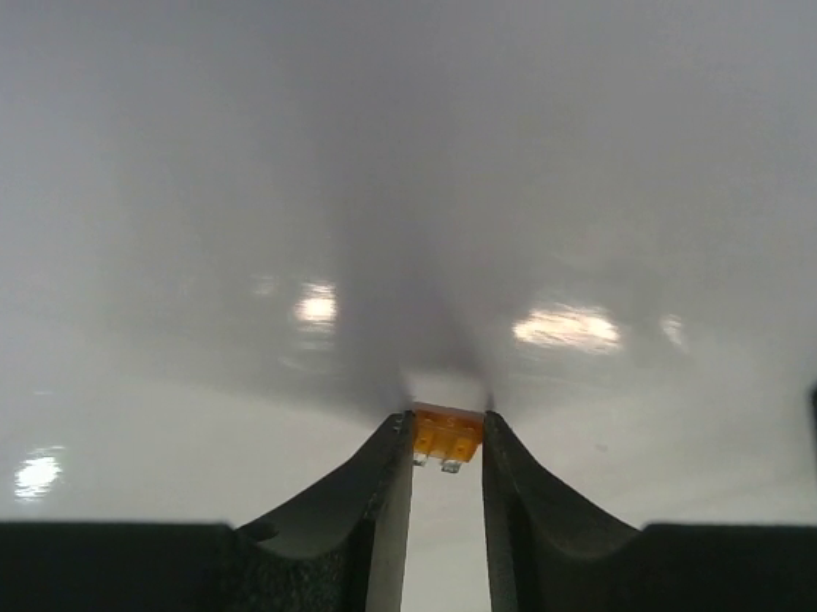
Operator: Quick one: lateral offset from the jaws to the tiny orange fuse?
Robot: That's 0.007 m right.
